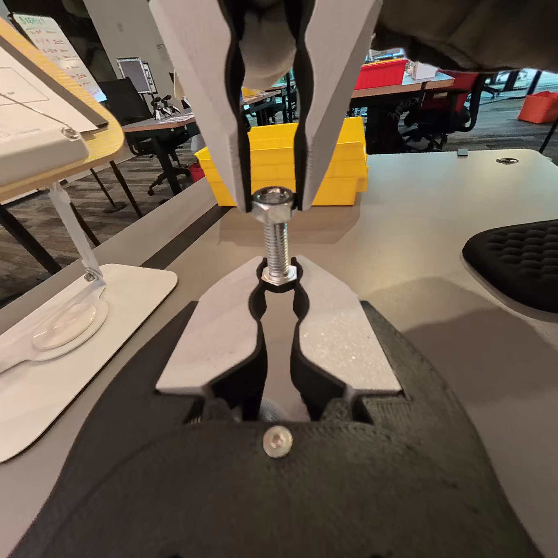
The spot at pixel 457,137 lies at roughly 2.937m from the camera.
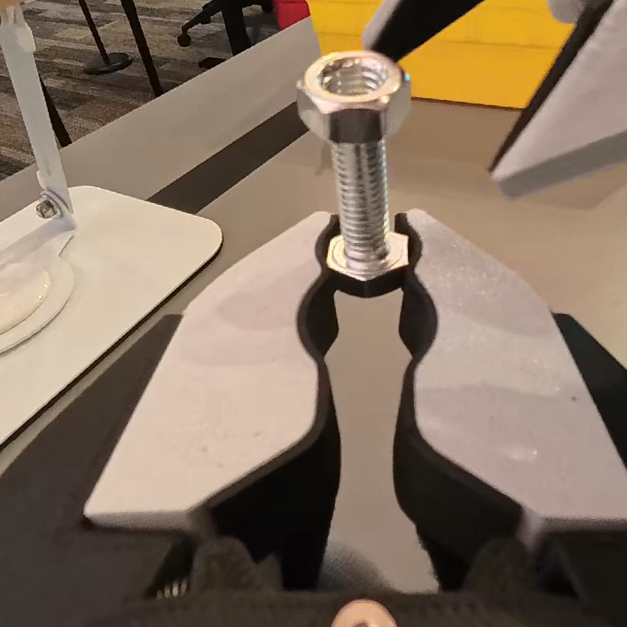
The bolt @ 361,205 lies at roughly 0.098m from the camera.
